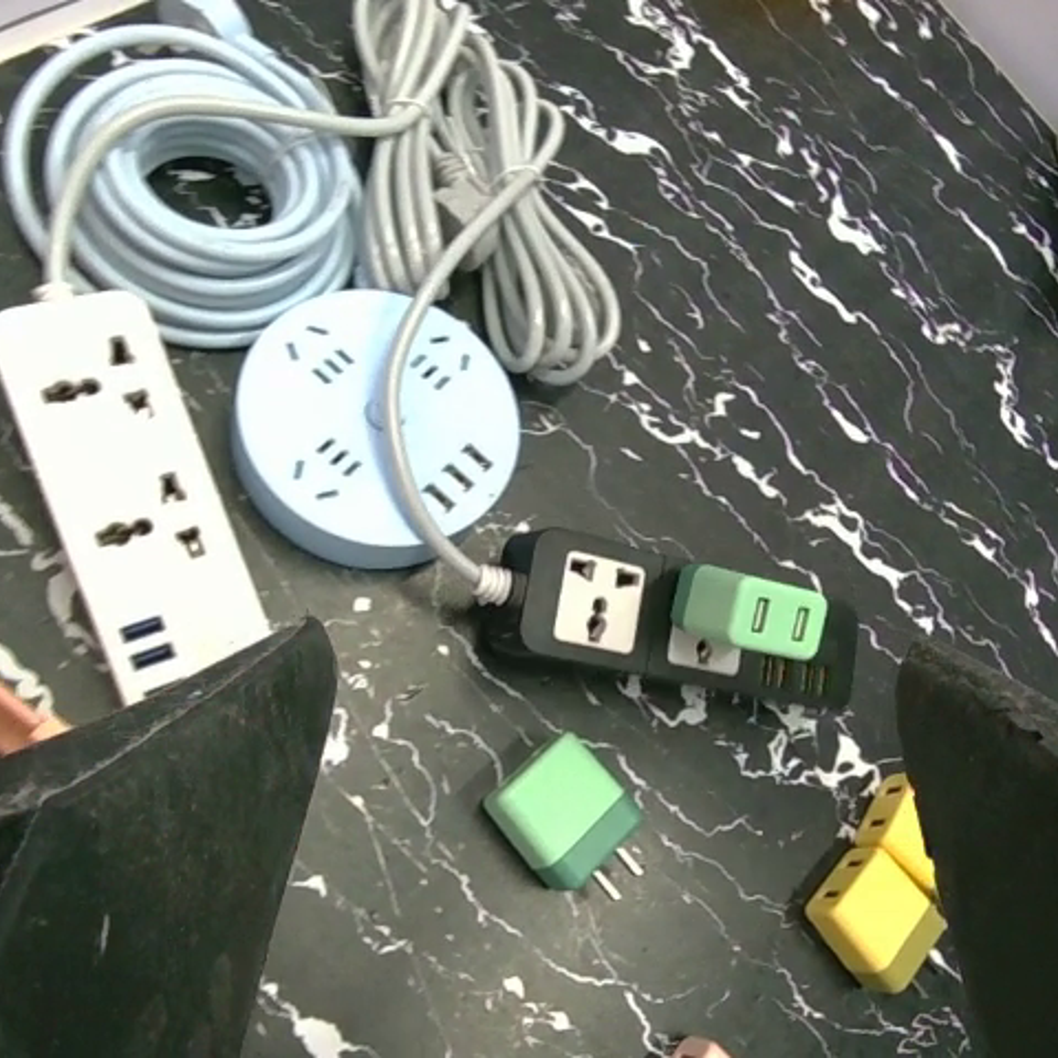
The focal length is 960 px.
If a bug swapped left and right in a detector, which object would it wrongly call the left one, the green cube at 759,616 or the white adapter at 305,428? the green cube
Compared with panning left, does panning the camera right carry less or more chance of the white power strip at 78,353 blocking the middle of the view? less
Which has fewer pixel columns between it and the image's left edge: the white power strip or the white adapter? the white power strip
